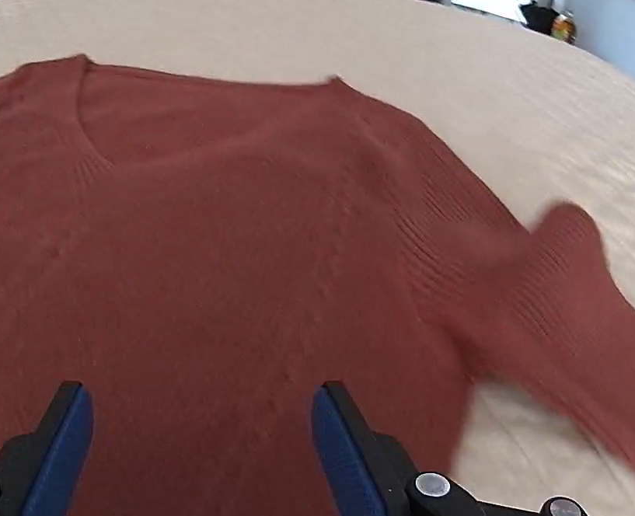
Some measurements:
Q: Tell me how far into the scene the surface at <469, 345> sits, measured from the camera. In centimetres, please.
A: 16.5 centimeters.
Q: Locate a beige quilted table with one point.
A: <358, 39>
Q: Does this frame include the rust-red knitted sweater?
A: Yes.
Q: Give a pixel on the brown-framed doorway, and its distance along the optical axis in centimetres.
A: Not in frame.
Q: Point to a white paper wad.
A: No white paper wad visible.
